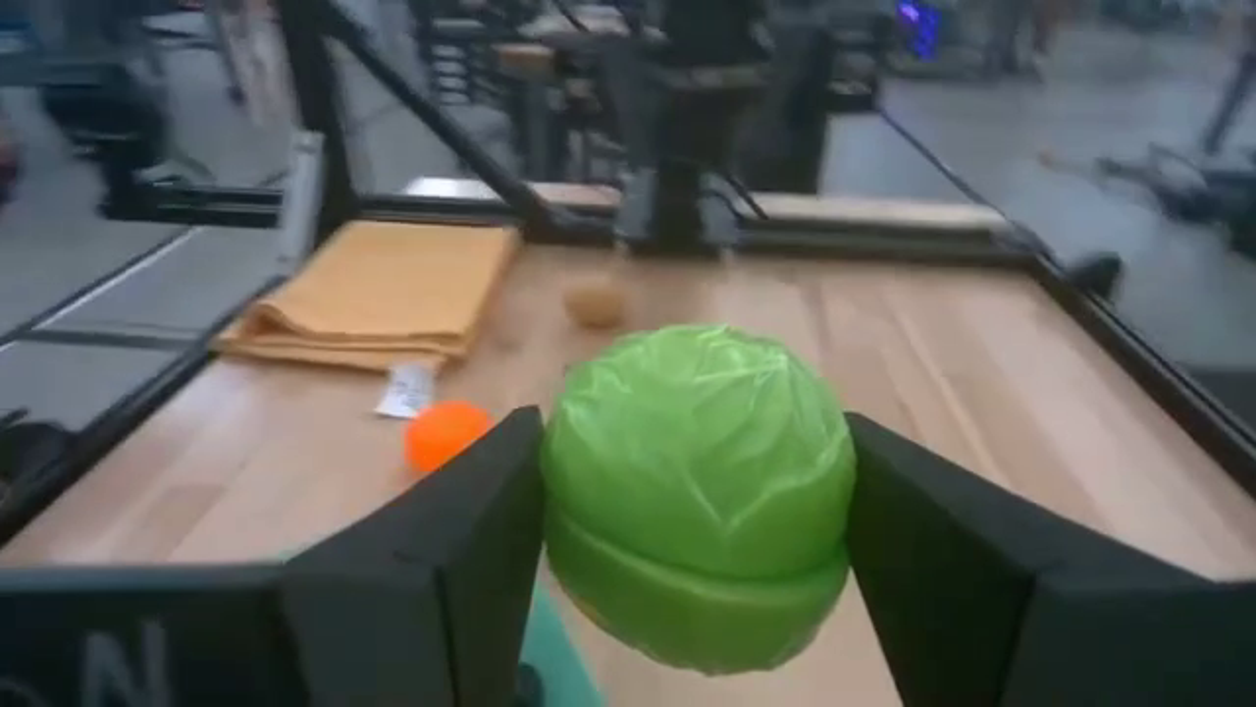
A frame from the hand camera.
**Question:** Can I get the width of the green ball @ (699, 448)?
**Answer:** My estimate is 1.7 in.

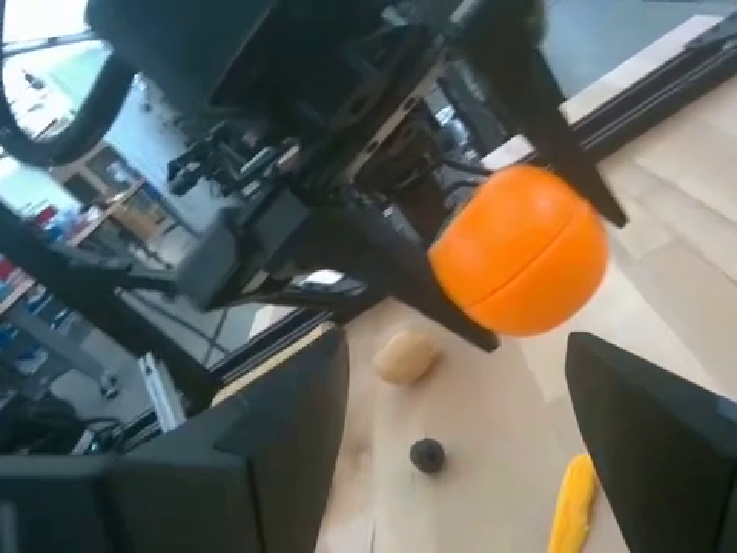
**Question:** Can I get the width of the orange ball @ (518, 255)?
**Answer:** My estimate is 2.0 in.

